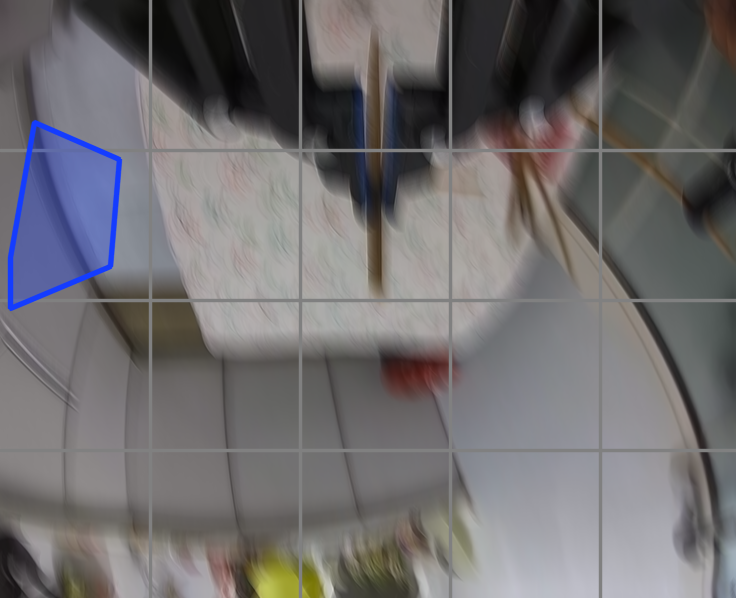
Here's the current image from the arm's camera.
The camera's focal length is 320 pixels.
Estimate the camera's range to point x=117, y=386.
Roughly 79.8 cm.

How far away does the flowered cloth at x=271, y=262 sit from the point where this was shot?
The depth is 45.7 cm.

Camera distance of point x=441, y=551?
Close to 106.0 cm.

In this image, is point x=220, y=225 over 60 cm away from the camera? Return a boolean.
False

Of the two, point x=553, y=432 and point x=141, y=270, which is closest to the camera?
Point x=553, y=432 is nearer.

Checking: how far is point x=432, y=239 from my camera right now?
Point x=432, y=239 sits about 49.3 cm away.

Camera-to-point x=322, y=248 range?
I'd estimate 46.0 cm.

